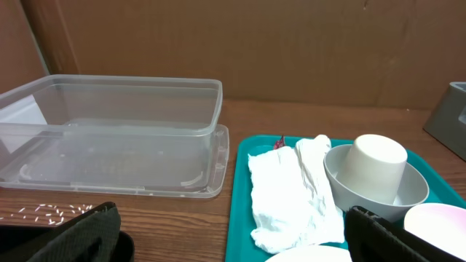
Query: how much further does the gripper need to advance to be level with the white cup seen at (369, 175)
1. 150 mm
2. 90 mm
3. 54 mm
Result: 1.
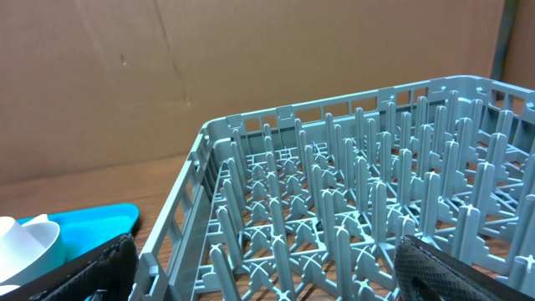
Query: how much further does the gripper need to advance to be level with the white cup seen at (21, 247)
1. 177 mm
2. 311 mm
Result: 1.
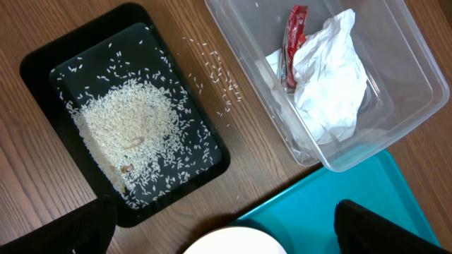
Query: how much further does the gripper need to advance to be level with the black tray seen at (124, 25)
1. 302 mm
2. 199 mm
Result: 1.
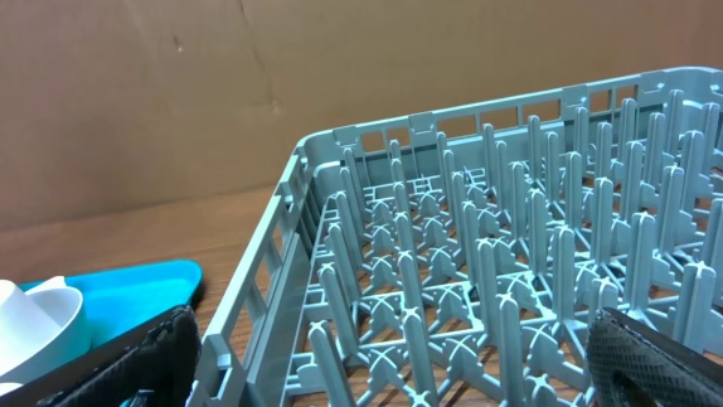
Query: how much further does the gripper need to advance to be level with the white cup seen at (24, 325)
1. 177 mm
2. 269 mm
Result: 1.
